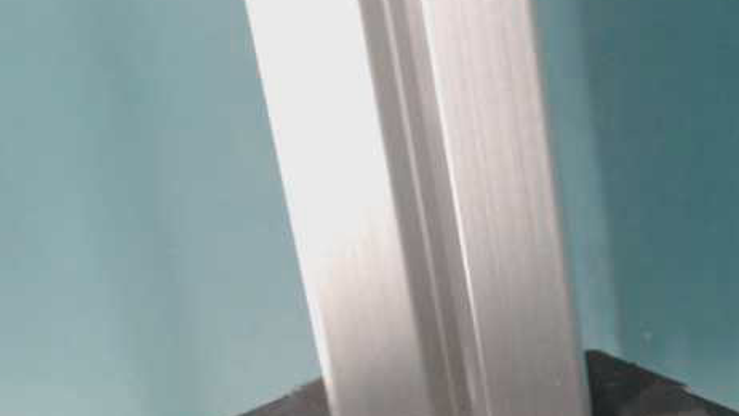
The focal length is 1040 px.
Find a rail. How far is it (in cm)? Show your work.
Pixel: (440, 341)
Opposite edges: (311, 314), (567, 276)
Size in pixels = √((567 − 311)² + (314 − 276)²) = 259 px
True size ≈ 2.8 cm
Distance = focal length × true size ÷ size in pixels = 1040 × 2.8 ÷ 259 = 11.2 cm
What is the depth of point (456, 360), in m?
0.116
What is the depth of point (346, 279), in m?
0.112
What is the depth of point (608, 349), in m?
0.290
